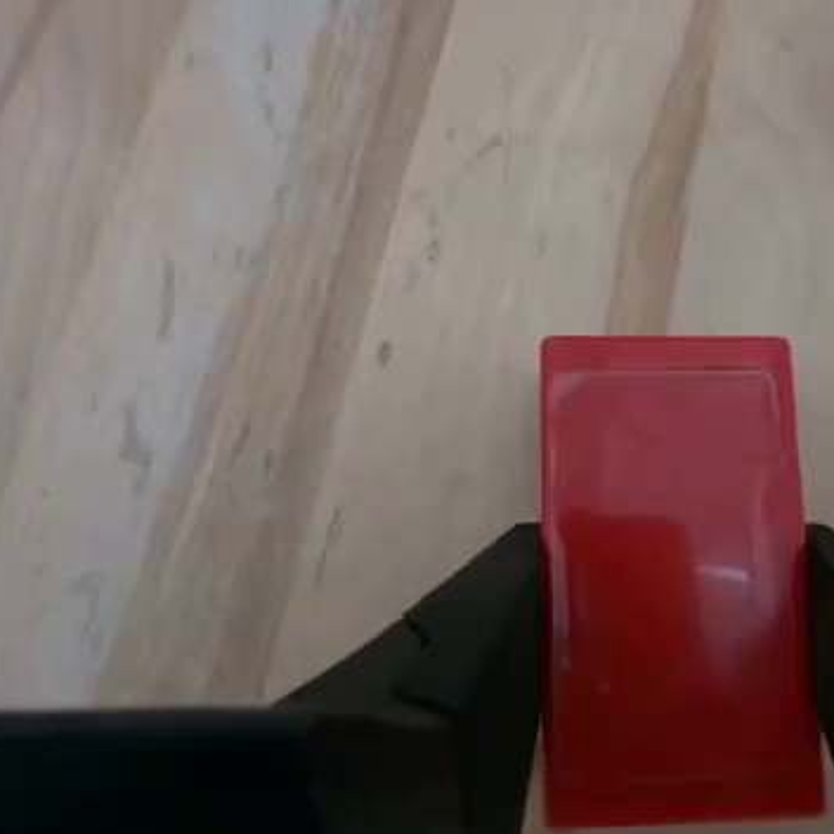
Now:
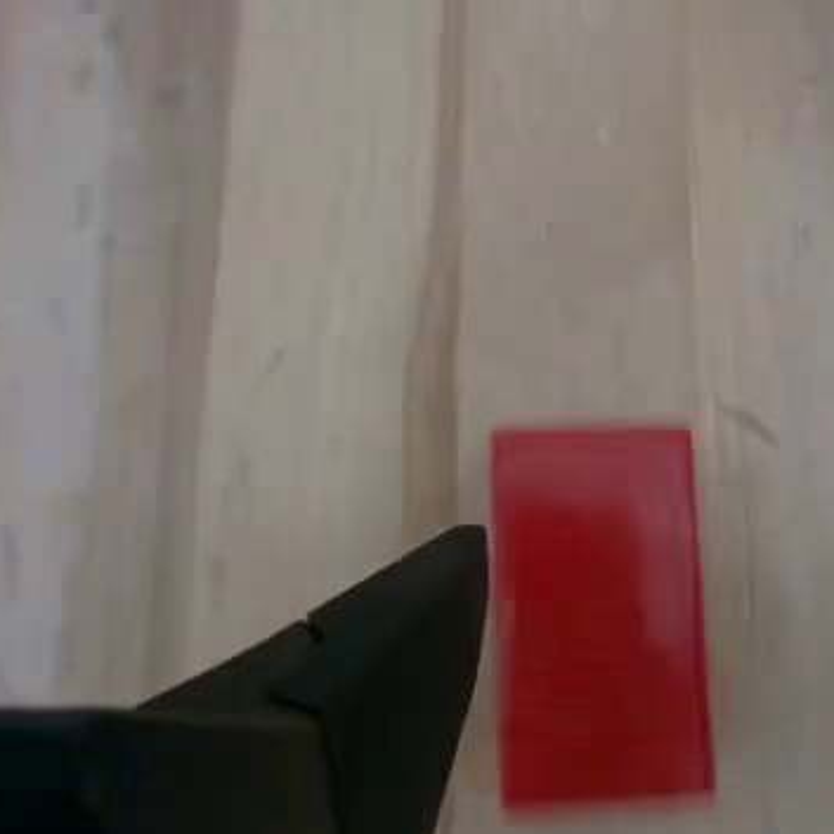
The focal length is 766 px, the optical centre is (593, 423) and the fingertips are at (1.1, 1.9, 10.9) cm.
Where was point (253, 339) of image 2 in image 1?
[474, 109]
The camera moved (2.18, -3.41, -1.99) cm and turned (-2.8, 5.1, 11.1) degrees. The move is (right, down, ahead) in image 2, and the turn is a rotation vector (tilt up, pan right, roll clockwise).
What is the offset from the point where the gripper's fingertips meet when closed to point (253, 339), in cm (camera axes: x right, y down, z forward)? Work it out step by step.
Same point in image 1: (474, 109)
Lens distortion: small
Corrected for the turn = (474, 109) rotated by (2.8, -5.1, -11.1) degrees = (335, 94)
Disparity in y = 94 - 339 = -245 px
Pixels from centre = 94 - 423 = -329 px
Depth = (focal length * move down - pixels from centre * move ahead) / disparity = (766 * (-3.41) - (-329) * (-1.99)) / (-245) = (-2612.06 - 654.71) / (-245) = -3266.77 / (-245) = 13.3 cm
Right of the camera = (x - centre x) * depth / focal length = (253 - 593) * 13.3 / 766 = -5.9 cm
Down from the camera = (y - centre y) * depth / focal length = (339 - 423) * 13.3 / 766 = -1.5 cm
From the fingertips = (right, down, depth) - fingertips = (-5.9, -1.5, 13.3) - (1.1, 1.9, 10.9) = (-7.0, -3.4, 2.4) cm
Between the fingers? no
